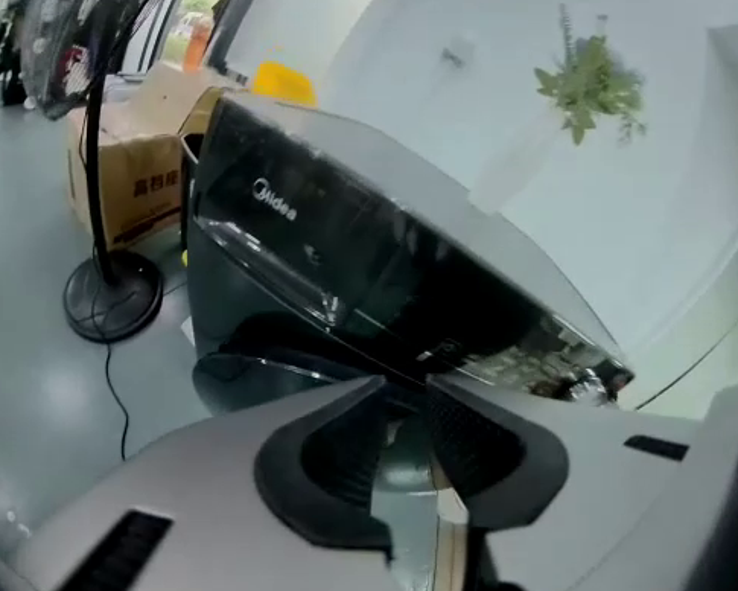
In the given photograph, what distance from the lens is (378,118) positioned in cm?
67.1

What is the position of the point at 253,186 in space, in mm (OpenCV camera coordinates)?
(-94, -83, 165)

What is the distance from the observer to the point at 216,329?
311 mm

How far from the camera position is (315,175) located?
0.15 metres

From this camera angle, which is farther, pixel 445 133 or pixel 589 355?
pixel 445 133

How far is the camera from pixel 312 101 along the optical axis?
0.64 meters

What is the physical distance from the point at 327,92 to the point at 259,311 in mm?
879

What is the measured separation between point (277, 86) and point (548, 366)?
111.5 centimetres

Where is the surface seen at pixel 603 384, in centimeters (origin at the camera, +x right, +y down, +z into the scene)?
(26.4, 11.5, 18.0)

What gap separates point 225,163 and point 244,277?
10.8 centimetres

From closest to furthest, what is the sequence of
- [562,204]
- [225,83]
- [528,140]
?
[528,140] → [562,204] → [225,83]

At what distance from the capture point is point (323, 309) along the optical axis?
8.15 inches

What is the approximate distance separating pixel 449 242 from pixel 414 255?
0.03 metres

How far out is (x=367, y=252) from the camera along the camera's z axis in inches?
6.46

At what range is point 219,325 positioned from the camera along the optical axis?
298 millimetres

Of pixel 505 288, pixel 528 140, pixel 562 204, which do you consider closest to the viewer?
pixel 505 288

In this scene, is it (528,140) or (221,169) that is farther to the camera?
(528,140)

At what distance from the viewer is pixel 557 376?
0.612 ft

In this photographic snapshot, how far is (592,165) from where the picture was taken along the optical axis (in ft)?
1.54

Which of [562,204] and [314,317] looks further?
[562,204]

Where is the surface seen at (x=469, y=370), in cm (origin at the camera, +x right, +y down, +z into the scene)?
(9.2, 7.3, 20.0)

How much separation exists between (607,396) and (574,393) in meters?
0.06

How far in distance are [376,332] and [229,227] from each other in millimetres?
165
